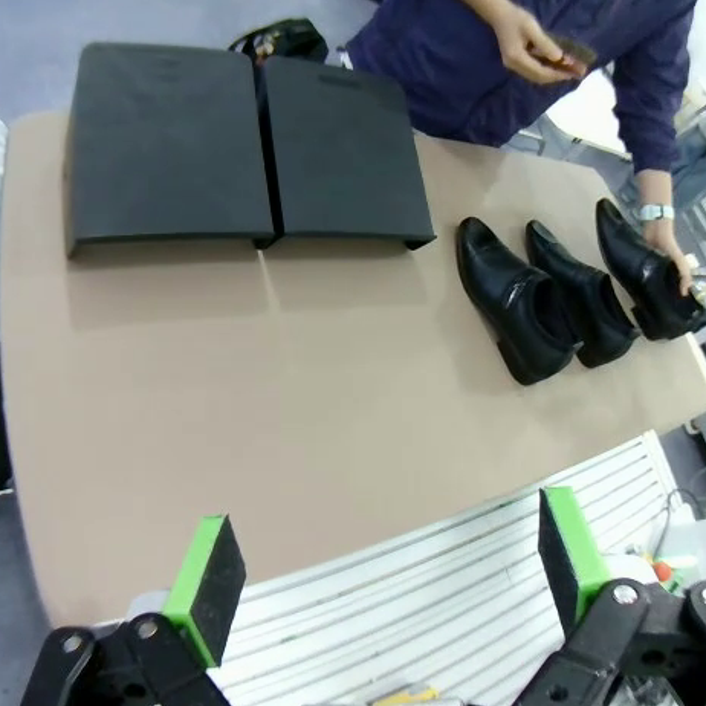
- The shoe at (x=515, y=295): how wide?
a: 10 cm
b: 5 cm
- a
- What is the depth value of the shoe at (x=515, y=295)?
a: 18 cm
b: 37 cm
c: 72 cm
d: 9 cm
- c
